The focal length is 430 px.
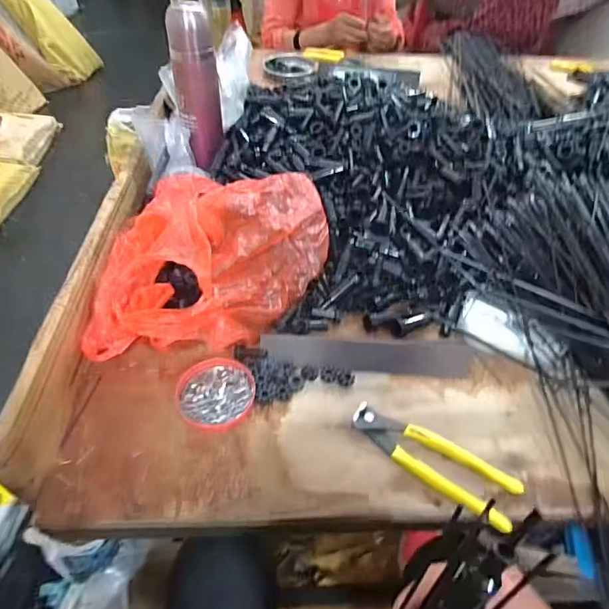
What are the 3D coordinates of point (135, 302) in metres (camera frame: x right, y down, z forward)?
(-0.187, -0.002, 0.483)

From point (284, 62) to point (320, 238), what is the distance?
741 millimetres

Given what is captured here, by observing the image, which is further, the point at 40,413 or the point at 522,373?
the point at 522,373

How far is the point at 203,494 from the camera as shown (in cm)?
40.2

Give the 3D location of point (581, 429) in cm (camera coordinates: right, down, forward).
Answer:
(27.7, 12.6, 43.5)

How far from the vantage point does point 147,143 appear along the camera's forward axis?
26.97 inches

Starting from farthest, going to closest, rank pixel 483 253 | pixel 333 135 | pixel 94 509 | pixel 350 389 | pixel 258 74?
1. pixel 258 74
2. pixel 333 135
3. pixel 483 253
4. pixel 350 389
5. pixel 94 509

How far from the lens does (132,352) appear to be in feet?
1.651

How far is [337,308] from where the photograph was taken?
1.809 feet

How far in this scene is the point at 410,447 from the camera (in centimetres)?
43.8

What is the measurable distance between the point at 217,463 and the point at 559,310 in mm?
413

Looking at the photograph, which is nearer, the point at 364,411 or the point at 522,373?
the point at 364,411

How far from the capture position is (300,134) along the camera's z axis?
2.395 feet

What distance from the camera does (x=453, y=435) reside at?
0.455 m

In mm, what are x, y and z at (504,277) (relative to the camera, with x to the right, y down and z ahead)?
(249, -34, 541)

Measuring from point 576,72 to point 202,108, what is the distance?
104.9cm

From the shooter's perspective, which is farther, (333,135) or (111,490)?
(333,135)

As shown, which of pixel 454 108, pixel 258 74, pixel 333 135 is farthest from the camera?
pixel 258 74

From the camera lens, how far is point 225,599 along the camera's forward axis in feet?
1.496

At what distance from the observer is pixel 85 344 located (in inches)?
18.76

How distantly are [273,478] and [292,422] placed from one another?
60mm

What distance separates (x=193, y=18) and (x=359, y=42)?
2.549 ft

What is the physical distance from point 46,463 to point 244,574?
23.7 cm
